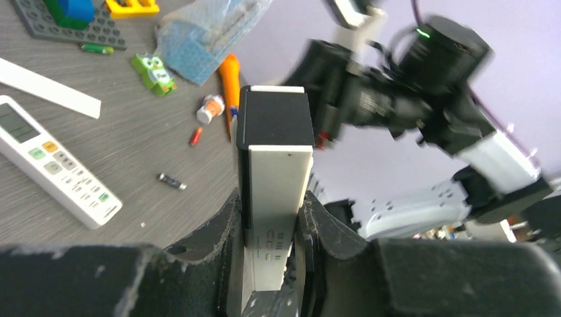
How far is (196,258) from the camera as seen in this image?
6.4cm

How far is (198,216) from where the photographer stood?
0.42 m

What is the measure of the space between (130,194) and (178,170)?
93 millimetres

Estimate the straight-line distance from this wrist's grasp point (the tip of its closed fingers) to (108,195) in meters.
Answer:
0.24

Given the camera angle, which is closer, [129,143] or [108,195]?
[108,195]

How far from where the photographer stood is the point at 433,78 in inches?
10.65

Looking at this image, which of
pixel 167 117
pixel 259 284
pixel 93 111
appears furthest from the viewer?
pixel 167 117

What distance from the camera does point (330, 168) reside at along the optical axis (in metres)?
0.87

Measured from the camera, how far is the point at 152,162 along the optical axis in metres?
0.40

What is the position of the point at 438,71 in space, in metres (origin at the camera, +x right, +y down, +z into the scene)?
(0.148, -0.082, 0.265)

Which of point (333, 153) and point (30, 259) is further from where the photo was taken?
point (333, 153)

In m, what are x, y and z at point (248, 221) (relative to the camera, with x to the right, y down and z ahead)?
(-0.013, 0.025, 0.113)

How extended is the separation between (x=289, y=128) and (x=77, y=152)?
1.061ft

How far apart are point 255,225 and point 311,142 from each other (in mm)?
48

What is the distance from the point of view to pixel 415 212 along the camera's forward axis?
497mm

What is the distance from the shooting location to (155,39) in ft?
1.71

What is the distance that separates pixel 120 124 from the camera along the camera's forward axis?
380 mm

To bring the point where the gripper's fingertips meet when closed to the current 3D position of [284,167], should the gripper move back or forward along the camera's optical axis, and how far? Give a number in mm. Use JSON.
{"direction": "back", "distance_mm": 62}

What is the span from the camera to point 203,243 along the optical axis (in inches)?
3.06

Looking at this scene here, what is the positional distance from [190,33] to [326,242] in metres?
0.50

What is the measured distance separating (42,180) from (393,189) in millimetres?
799

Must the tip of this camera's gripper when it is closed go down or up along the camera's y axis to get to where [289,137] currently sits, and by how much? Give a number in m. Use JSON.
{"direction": "up", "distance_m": 0.025}

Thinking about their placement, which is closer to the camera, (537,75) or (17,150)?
(17,150)

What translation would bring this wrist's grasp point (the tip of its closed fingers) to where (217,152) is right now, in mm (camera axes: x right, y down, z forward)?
(-114, -31, 385)

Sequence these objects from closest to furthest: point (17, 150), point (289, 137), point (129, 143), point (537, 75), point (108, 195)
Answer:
1. point (289, 137)
2. point (17, 150)
3. point (108, 195)
4. point (129, 143)
5. point (537, 75)

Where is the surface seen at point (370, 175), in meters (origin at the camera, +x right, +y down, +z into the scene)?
(0.264, 0.048, 0.840)

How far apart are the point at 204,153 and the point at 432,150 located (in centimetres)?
60.2
